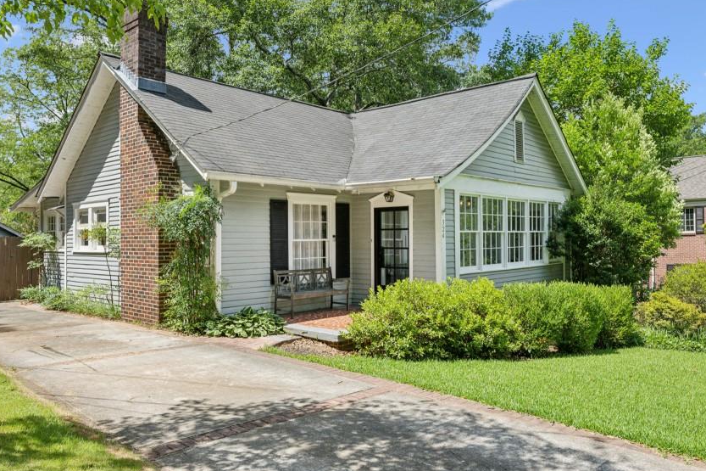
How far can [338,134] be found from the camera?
1568 cm

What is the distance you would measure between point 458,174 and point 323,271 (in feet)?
12.4

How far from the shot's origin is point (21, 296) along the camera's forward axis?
1657cm

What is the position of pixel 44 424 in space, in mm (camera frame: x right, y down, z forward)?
(-2852, 1746, 4967)

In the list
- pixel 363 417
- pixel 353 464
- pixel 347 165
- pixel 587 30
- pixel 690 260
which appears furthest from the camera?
pixel 690 260

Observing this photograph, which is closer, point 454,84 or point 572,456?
point 572,456

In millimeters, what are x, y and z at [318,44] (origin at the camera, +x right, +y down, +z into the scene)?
(-1711, -9356, 26262)

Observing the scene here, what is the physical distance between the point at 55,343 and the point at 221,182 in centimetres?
410

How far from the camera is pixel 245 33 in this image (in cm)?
2611

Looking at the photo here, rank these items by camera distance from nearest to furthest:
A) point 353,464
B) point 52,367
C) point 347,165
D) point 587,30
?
point 353,464
point 52,367
point 347,165
point 587,30

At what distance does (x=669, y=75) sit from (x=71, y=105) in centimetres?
2992

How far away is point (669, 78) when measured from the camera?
25517mm

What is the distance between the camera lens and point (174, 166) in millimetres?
11366

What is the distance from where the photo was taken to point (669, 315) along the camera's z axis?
11215 mm

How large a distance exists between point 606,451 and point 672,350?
22.7 feet

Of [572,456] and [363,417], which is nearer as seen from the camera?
[572,456]

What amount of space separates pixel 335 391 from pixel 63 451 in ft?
9.76

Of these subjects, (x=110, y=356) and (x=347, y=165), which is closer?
(x=110, y=356)

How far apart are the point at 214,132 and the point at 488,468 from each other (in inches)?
366

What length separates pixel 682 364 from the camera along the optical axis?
874 cm

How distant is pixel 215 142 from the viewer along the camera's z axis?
11.2m

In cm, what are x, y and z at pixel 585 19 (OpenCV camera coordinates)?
(1130, -1048, 2624)

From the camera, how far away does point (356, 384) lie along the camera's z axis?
6.81 meters
